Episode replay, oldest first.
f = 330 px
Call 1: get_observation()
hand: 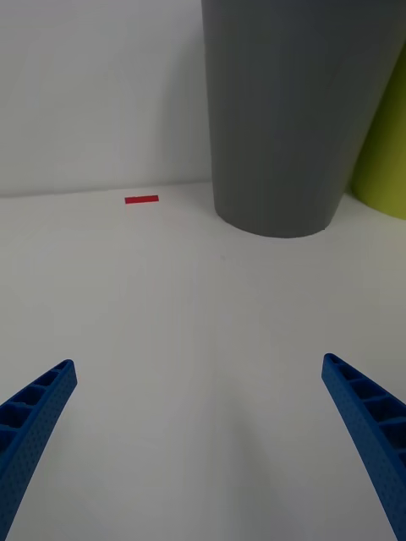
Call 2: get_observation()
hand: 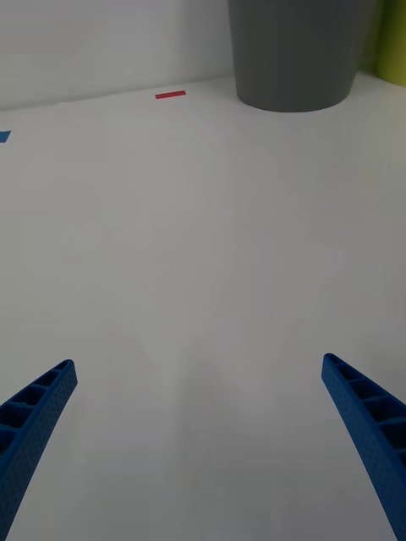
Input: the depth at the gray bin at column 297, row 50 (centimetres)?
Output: 37.1
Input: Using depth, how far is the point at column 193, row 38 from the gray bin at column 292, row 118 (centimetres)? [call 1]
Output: 18.9
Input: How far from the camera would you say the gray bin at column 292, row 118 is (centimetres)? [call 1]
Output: 29.9
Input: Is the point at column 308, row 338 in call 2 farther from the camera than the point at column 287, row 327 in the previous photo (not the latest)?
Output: no
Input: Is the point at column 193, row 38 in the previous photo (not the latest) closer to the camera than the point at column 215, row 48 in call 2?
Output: yes
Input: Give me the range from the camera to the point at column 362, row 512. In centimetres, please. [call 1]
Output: 17.1
